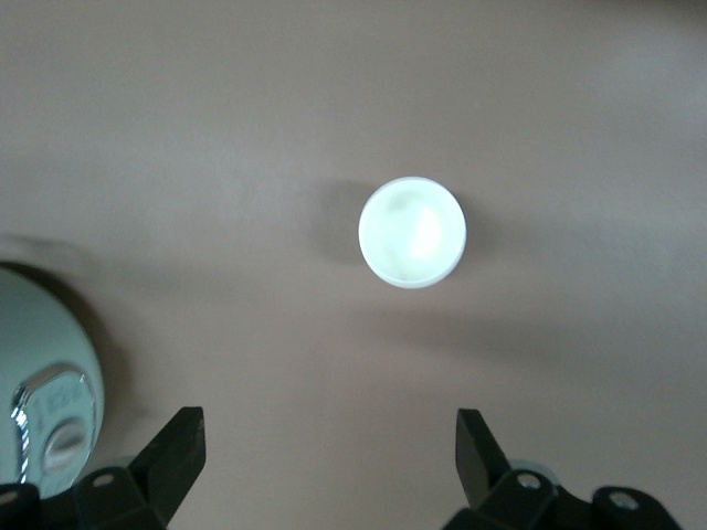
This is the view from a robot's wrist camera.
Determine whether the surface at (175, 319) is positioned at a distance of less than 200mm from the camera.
no

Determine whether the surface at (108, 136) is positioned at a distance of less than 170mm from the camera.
no

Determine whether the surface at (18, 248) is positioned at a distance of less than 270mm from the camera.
no

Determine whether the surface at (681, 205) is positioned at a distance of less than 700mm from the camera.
yes

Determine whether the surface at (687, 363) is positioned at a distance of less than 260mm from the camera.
no

